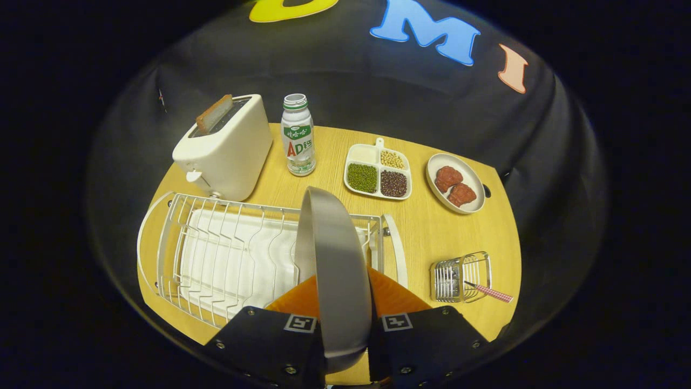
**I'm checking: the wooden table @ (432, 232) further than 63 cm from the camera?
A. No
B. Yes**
A.

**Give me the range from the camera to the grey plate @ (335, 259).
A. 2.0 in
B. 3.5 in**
B.

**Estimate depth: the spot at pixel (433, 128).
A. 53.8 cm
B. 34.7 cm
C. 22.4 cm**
A.

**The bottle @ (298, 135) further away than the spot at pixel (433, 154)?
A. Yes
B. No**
B.

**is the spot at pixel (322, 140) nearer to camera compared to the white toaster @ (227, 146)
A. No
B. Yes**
A.

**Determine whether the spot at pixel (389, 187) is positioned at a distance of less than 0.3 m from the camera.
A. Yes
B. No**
B.

